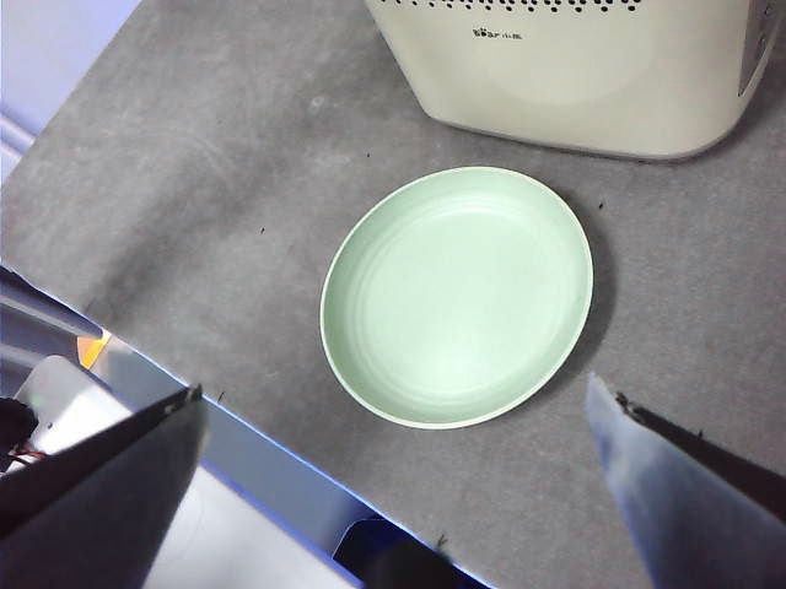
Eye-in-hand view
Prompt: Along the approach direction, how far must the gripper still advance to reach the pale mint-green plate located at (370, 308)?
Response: 27.8 cm.

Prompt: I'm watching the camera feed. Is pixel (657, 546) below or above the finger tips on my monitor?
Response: Below.

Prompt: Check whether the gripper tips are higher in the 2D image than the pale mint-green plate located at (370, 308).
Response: No.

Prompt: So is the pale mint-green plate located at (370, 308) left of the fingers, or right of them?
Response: Left.

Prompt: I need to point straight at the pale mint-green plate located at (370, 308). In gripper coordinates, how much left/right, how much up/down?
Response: Left: 2.4 cm; down: 9.3 cm.

